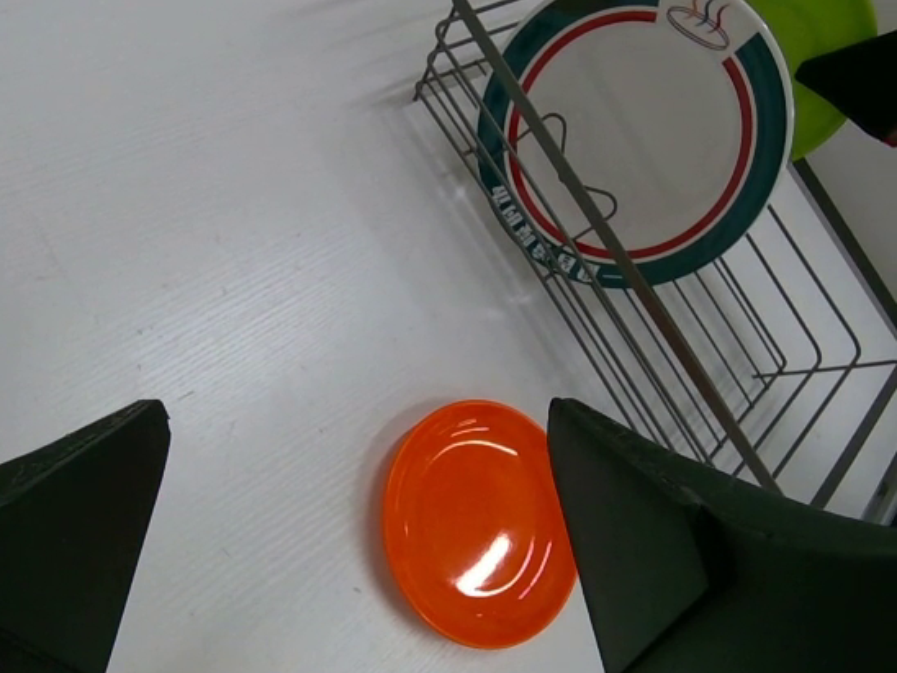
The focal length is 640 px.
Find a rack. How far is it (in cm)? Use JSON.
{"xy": [727, 359], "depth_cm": 55.9}
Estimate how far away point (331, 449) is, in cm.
38.6
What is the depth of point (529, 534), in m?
0.423
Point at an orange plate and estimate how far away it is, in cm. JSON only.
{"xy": [480, 555], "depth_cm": 40.4}
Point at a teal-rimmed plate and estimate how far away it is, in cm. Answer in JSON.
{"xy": [662, 71], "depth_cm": 39.3}
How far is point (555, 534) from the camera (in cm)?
43.0
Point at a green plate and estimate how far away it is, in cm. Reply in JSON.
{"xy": [815, 5], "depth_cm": 40.6}
